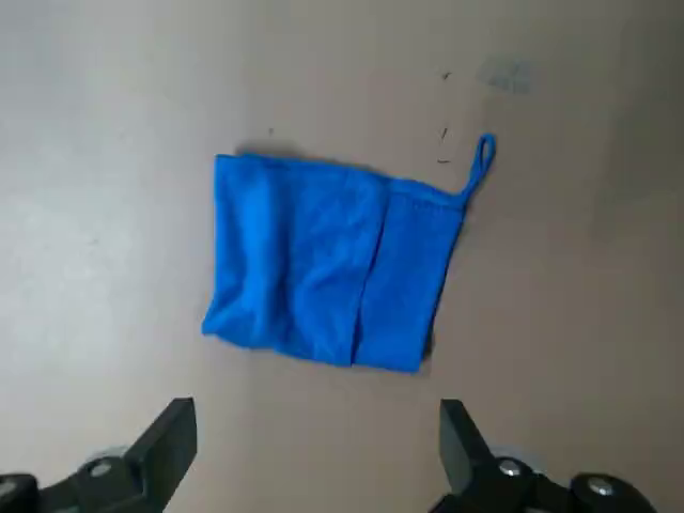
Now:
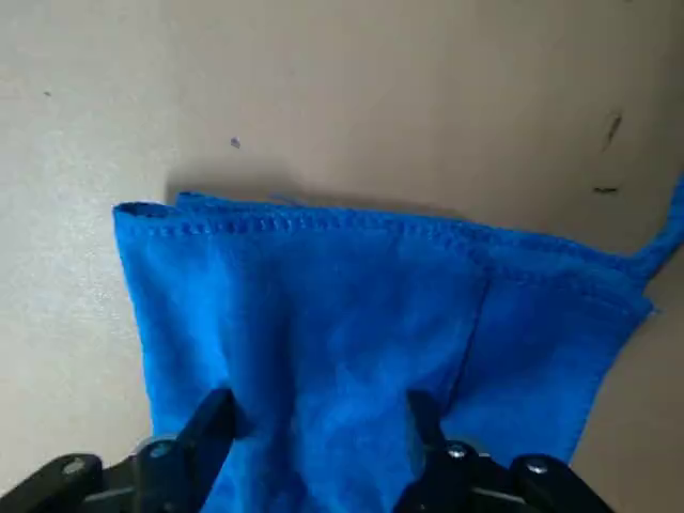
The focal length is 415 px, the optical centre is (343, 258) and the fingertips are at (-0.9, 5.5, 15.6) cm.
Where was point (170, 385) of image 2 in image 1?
[228, 252]
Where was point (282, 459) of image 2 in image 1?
[282, 299]
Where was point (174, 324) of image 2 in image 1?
[235, 217]
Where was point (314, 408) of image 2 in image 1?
[300, 270]
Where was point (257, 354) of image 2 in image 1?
[276, 235]
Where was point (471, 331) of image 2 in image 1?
[381, 228]
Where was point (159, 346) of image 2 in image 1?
[226, 229]
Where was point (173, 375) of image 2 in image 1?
[231, 247]
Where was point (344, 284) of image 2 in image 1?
[320, 199]
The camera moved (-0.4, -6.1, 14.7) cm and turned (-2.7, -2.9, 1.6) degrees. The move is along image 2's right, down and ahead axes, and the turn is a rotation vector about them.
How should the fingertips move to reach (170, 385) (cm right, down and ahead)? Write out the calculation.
In image 1: (228, 252)
Lens distortion: small
Corrected for the turn = (228, 252) rotated by (2.7, 2.9, -1.6) degrees = (250, 235)
Shift in y = 235 - 385 = -150 px
Pixels from centre = 235 - 258 = -23 px
Depth = (focal length * move down - pixels from centre * move ahead) / shift = (415 * (-6.1) - (-23) * 14.7) / (-150) = (-2531.5 - (-338.1)) / (-150) = -2193.4 / (-150) = 14.6 cm
Right of the camera = (x - centre x) * depth / focal length = (170 - 343) * 14.6 / 415 = -6.1 cm
Down from the camera = (y - centre y) * depth / focal length = (385 - 258) * 14.6 / 415 = 4.5 cm
From the fingertips = (right, down, depth) - fingertips = (-6.1, 4.5, 14.6) - (-0.9, 5.5, 15.6) = (-5.2, -1.0, -1.0) cm
Between the fingers? no
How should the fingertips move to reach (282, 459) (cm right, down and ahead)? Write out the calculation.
In image 1: (282, 299)
Lens distortion: small
Corrected for the turn = (282, 299) rotated by (2.7, 2.9, -1.6) degrees = (304, 281)
Shift in y = 281 - 459 = -178 px
Pixels from centre = 281 - 258 = 23 px
Depth = (focal length * move down - pixels from centre * move ahead) / shift = (415 * (-6.1) - 23 * 14.7) / (-178) = (-2531.5 - 338.1) / (-178) = -2869.6 / (-178) = 16.1 cm
Right of the camera = (x - centre x) * depth / focal length = (282 - 343) * 16.1 / 415 = -2.4 cm
Down from the camera = (y - centre y) * depth / focal length = (459 - 258) * 16.1 / 415 = 7.8 cm
From the fingertips = (right, down, depth) - fingertips = (-2.4, 7.8, 16.1) - (-0.9, 5.5, 15.6) = (-1.5, 2.3, 0.5) cm
Between the fingers? no
